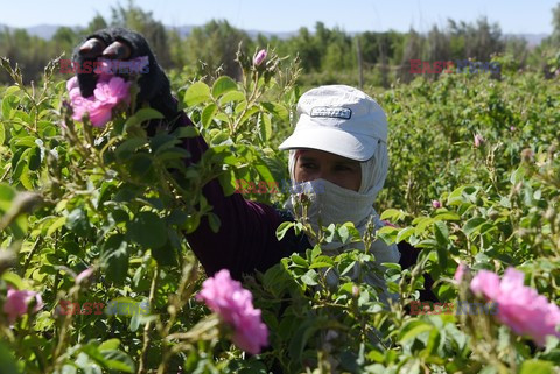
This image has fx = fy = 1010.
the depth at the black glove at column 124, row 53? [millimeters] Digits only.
1765

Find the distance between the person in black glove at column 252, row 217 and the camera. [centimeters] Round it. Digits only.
227

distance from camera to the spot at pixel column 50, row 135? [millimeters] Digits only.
2097

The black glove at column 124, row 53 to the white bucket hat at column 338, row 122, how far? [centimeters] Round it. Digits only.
79

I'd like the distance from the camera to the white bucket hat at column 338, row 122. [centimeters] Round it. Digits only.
244

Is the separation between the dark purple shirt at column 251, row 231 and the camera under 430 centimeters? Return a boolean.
True

